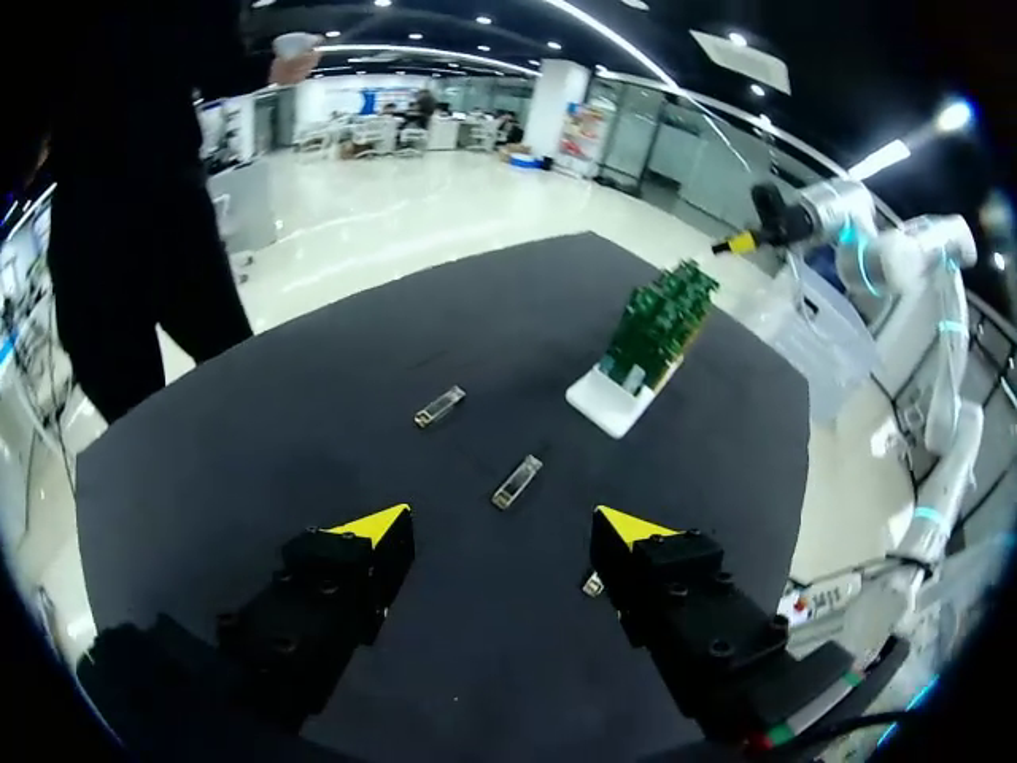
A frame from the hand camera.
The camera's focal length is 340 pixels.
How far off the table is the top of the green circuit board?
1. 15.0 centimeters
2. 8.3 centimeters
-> 1.
